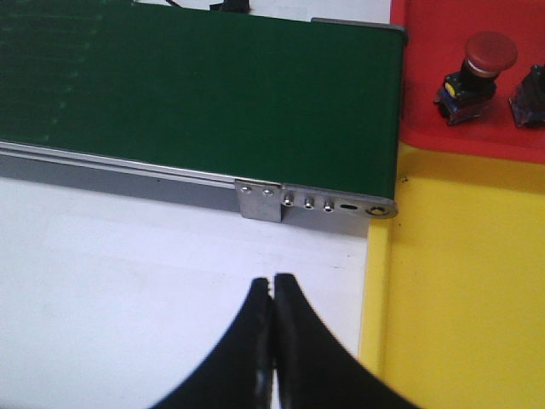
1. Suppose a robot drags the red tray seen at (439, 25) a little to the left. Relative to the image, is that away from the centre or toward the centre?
Toward the centre
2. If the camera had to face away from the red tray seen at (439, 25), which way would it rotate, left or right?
Left
